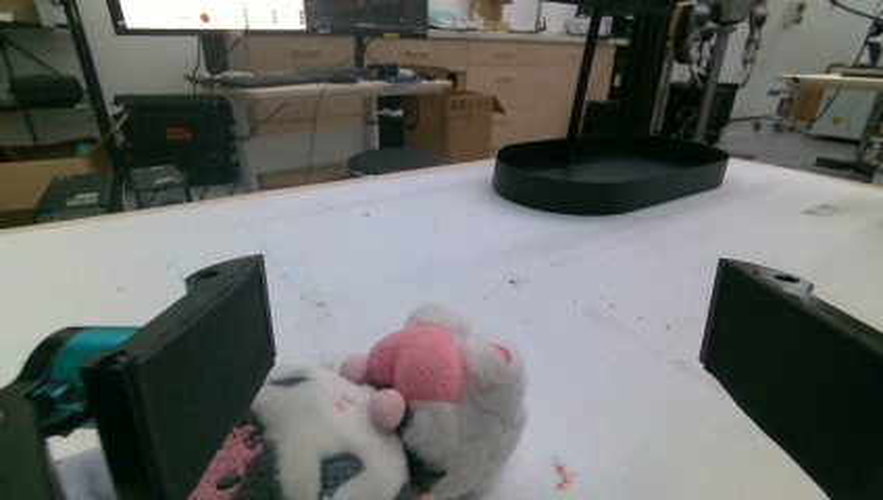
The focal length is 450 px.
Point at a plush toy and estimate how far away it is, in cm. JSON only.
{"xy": [446, 373], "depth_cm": 12.5}
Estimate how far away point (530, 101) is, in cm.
278.9
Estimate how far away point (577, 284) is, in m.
0.278
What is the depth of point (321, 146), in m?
1.884
